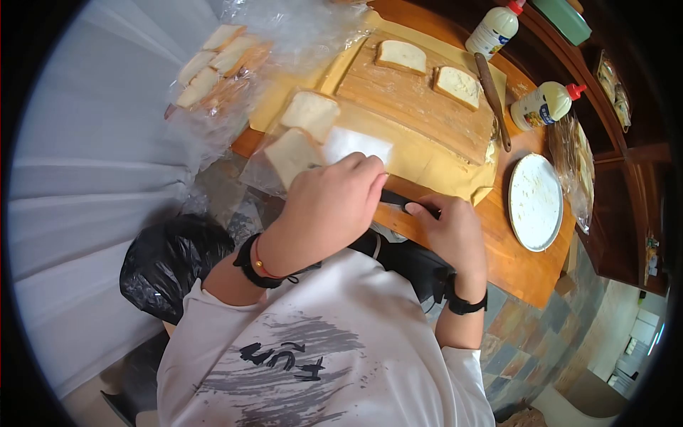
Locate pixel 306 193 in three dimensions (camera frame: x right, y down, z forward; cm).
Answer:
(-3.8, -2.9, 22.2)

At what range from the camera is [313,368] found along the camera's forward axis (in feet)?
0.639

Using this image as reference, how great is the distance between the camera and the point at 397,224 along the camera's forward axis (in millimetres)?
392

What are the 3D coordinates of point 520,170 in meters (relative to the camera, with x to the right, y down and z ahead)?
(0.404, -0.116, 0.368)

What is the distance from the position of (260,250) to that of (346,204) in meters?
0.113

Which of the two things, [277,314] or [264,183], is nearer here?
[277,314]

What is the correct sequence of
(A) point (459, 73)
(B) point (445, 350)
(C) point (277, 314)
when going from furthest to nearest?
(A) point (459, 73) → (B) point (445, 350) → (C) point (277, 314)

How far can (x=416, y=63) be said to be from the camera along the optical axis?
1.114 feet

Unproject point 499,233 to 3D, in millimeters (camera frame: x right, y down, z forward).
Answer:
(340, 26, 389)

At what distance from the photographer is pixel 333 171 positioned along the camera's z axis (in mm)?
213

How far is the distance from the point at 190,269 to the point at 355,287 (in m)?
0.897

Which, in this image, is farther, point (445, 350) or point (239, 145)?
point (239, 145)

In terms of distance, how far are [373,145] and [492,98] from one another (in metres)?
0.312

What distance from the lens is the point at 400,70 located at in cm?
35.0

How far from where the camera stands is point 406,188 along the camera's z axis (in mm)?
380

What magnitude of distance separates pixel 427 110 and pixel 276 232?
1.152 feet

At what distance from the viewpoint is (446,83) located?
0.346 m

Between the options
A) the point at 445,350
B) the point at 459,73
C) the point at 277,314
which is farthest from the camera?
the point at 459,73

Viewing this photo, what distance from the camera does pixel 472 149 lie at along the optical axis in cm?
36.1

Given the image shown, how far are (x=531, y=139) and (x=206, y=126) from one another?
0.763 metres

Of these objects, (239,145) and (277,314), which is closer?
(277,314)

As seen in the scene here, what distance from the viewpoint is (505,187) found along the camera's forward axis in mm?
382

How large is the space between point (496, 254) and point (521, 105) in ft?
1.180
